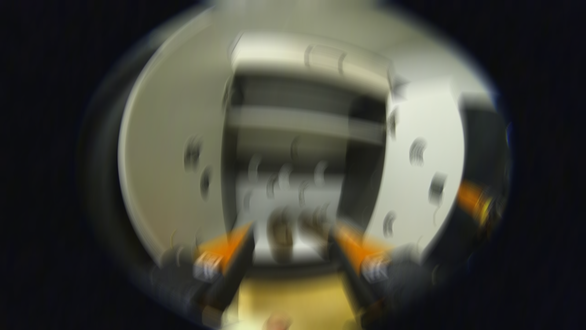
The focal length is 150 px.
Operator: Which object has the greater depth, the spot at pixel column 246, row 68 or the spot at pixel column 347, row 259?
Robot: The spot at pixel column 246, row 68
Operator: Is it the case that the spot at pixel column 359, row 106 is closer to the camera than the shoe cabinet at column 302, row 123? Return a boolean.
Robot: False
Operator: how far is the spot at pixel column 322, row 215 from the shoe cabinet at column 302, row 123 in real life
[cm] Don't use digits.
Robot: Fifty-one centimetres
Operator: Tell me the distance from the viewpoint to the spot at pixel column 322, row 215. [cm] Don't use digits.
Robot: Sixty-seven centimetres
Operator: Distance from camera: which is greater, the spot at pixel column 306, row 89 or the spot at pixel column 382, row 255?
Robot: The spot at pixel column 306, row 89
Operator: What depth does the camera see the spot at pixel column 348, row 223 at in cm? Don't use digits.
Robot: Fifty-seven centimetres
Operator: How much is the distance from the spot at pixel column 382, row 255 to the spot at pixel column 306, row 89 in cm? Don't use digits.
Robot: Fifty-two centimetres
